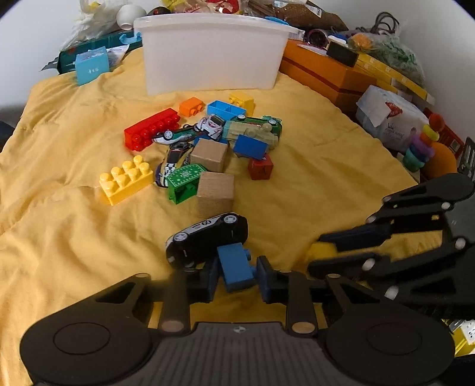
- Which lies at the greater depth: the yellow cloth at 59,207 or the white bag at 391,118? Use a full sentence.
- Of the two, the yellow cloth at 59,207 and the white bag at 391,118, the farther is the white bag.
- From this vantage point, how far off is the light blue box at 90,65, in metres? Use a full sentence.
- Seen from the camera, the light blue box at 90,65 lies at a depth of 0.318 metres.
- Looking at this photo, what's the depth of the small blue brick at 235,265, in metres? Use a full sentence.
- Along the camera's viewing axis, the small blue brick at 235,265 is 0.135 metres out.
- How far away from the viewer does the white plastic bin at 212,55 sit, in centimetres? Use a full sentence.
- In this image, the depth of the white plastic bin at 212,55 is roughly 28.1 centimetres.
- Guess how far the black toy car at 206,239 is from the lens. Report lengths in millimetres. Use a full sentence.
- The black toy car at 206,239 sits 143 millimetres from the camera.
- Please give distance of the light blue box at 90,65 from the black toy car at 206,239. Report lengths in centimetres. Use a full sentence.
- The black toy car at 206,239 lies at a distance from the light blue box at 90,65 of about 47.3 centimetres.
